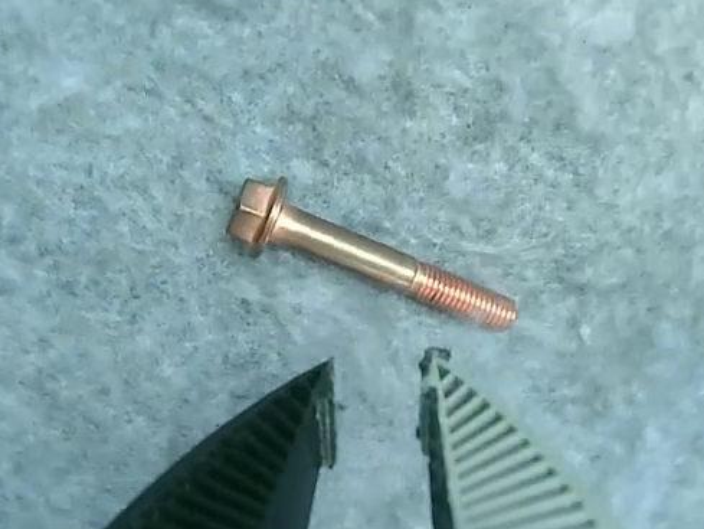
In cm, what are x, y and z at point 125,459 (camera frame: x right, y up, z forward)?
(-6.4, -5.5, 18.2)

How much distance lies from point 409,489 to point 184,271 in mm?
91

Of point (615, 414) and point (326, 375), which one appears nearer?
point (326, 375)

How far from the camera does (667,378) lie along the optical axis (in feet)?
0.59

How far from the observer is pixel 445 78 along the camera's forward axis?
152 millimetres

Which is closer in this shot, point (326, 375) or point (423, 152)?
point (326, 375)

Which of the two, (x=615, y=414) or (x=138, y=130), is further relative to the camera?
(x=615, y=414)

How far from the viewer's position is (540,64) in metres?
0.15

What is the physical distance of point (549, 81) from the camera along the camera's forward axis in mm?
153

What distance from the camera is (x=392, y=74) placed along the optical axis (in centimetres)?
15.1

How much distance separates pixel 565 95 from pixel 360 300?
70mm

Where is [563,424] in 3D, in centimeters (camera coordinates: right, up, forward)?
(6.0, -4.6, 18.4)

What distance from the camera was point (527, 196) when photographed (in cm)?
16.2

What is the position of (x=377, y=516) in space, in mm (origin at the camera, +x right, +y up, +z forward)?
(8, -75, 192)

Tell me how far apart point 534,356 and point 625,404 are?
31 mm

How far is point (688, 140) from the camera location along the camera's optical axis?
0.16m

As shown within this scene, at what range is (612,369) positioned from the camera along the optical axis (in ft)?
0.58

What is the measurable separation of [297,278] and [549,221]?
0.07 m

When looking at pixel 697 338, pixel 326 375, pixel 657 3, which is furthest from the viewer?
pixel 697 338

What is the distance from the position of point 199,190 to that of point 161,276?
25 mm

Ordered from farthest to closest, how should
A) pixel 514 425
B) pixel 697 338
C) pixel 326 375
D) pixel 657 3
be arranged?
pixel 697 338 → pixel 657 3 → pixel 326 375 → pixel 514 425

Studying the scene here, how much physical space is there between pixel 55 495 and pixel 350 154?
0.420 ft

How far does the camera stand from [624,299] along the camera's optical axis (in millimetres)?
171
